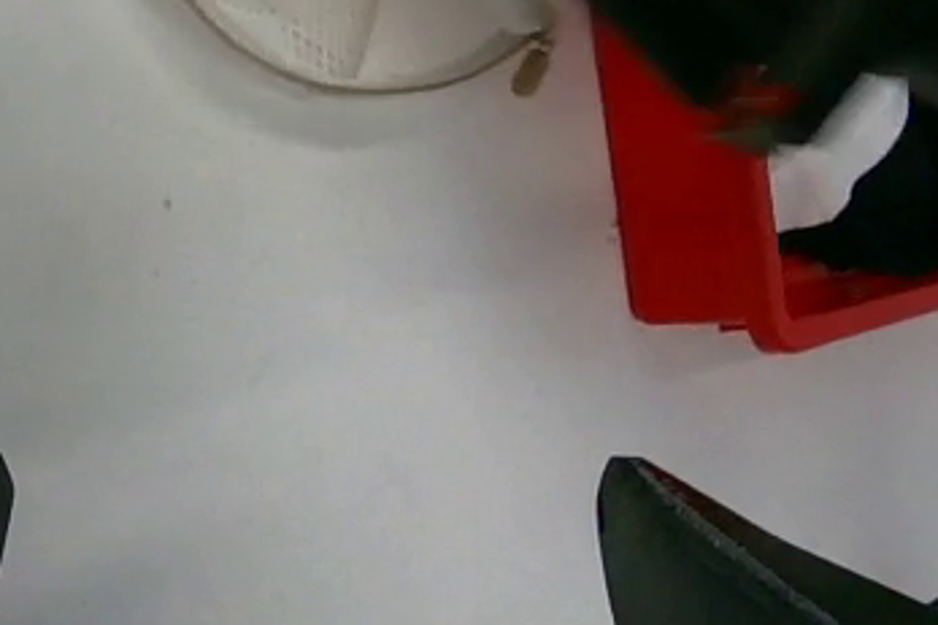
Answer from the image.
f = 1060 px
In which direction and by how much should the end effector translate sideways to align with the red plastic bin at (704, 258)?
right: 0.155 meters
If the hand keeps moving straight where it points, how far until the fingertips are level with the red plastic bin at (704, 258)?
about 0.233 meters
